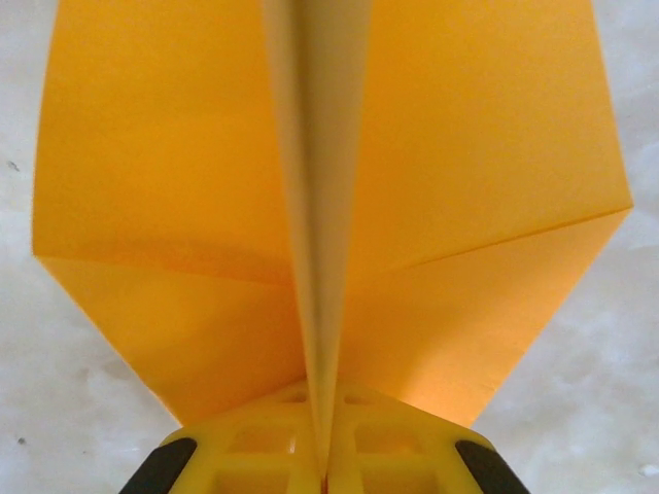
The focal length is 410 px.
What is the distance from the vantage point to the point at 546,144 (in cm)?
9.4

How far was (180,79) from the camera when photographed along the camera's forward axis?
8.1cm

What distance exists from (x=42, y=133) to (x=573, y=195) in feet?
0.386

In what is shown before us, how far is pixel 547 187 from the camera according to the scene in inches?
3.74

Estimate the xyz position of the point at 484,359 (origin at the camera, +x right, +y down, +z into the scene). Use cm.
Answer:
(4.1, 2.8, 10.3)

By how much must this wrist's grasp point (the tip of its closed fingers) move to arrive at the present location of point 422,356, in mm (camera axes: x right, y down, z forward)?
(23, -9, 3)

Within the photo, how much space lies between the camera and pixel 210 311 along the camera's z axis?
0.084m

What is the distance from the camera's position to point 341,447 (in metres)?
0.063

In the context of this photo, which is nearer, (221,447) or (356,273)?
(221,447)

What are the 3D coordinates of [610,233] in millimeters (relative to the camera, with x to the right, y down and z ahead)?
(76, -5, 106)

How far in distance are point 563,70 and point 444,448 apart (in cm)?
8.6

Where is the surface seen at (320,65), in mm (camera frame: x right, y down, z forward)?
(0, -38, 83)

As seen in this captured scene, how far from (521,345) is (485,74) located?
0.221 feet

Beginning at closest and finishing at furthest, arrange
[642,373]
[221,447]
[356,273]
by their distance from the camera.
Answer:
1. [221,447]
2. [356,273]
3. [642,373]

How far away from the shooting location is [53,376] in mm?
103

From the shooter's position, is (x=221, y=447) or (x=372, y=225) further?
(x=372, y=225)

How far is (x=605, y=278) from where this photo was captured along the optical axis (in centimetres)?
11.1

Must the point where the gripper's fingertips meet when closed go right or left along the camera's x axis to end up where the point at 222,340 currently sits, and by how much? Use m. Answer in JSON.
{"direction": "left", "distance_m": 0.022}

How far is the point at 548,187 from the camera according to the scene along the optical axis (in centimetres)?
9.5

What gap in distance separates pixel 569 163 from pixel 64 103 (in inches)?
4.40

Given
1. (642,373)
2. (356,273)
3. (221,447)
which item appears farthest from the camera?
(642,373)

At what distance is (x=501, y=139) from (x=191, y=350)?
84mm

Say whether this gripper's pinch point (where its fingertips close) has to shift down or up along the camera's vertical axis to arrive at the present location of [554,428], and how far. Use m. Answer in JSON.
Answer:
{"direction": "down", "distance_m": 0.022}

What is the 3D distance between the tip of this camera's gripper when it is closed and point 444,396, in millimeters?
32

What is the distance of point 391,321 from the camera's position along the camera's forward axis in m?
0.091

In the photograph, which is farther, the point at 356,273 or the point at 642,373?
the point at 642,373
